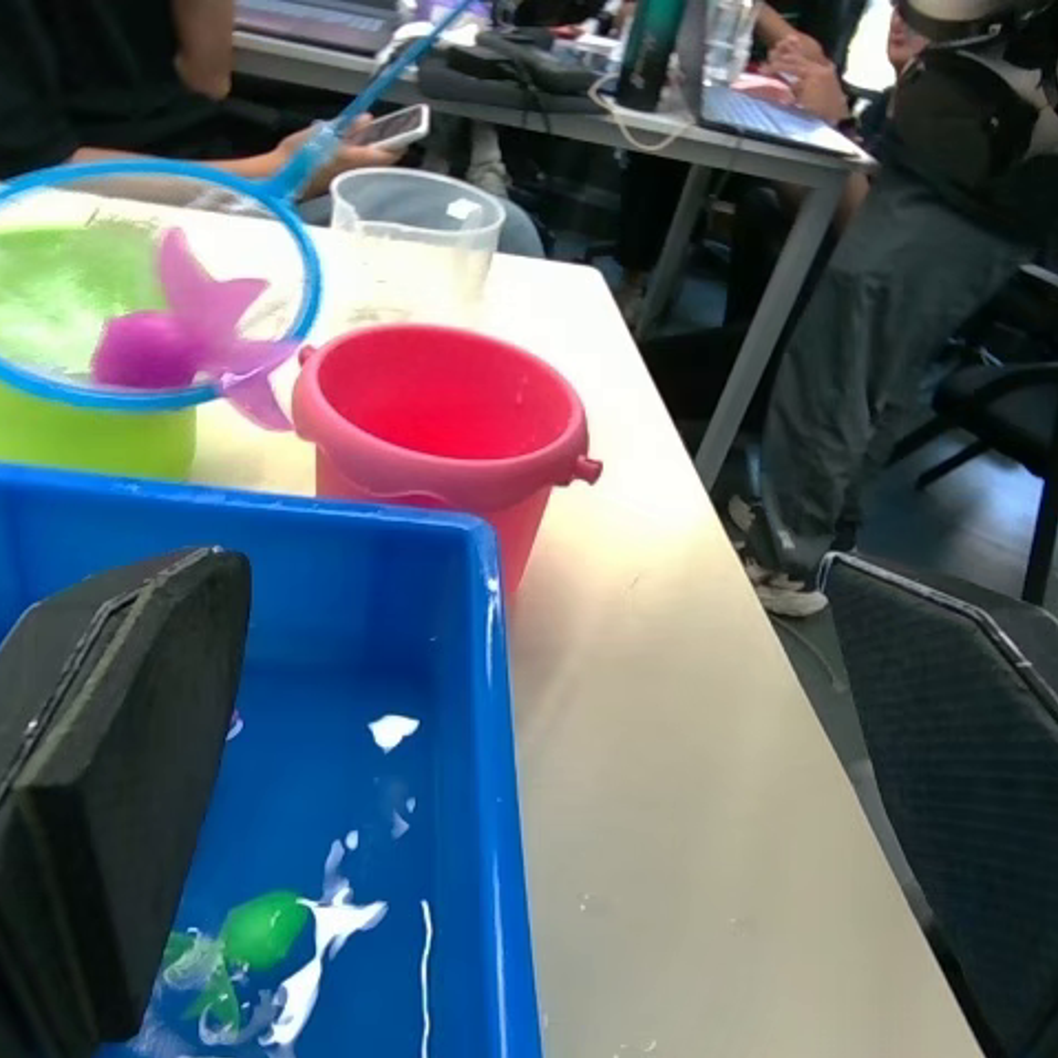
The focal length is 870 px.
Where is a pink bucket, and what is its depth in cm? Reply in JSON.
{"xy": [429, 418], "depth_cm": 36.5}
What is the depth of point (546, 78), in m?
1.070
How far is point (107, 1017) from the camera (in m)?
0.066
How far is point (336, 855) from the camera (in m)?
0.238
